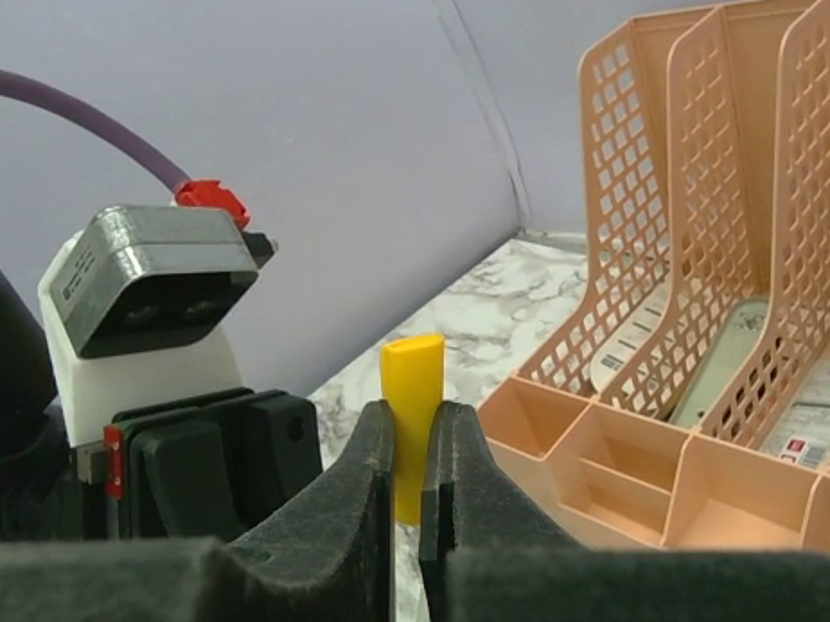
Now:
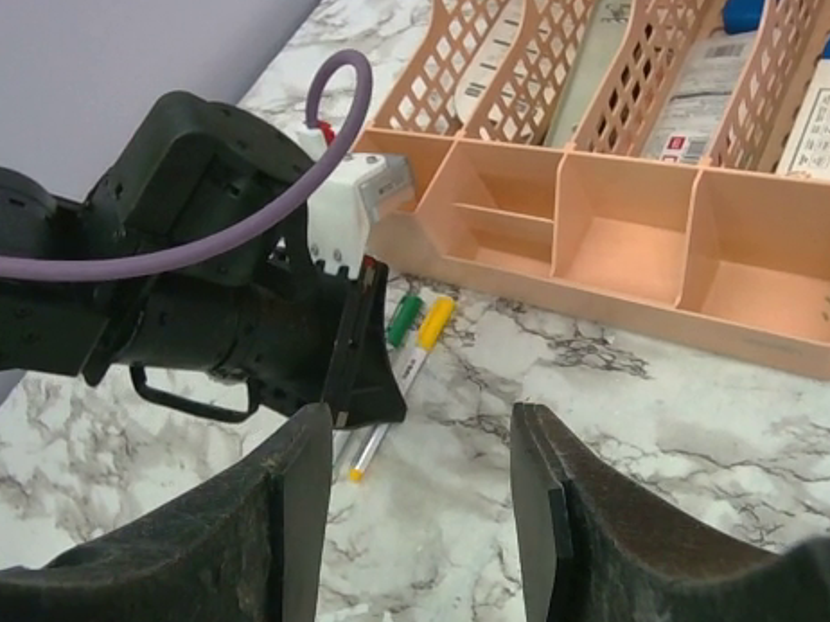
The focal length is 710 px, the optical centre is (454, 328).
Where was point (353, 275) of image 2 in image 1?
hidden
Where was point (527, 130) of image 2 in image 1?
[653, 405]
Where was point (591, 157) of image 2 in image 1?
[715, 443]
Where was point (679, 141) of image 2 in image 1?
[799, 444]
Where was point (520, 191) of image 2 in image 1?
[640, 459]
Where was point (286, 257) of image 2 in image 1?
hidden
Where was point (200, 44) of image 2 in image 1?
[375, 275]
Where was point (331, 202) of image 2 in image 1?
hidden
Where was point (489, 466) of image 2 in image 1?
out of view
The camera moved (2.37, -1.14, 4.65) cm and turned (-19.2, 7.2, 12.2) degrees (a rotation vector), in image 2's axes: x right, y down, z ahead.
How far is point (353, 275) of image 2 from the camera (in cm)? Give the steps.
Same point in image 1: hidden, so can't triangulate
Estimated depth: about 38.3 cm
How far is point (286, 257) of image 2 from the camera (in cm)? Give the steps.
Same point in image 1: hidden, so can't triangulate
Estimated depth: about 34.3 cm
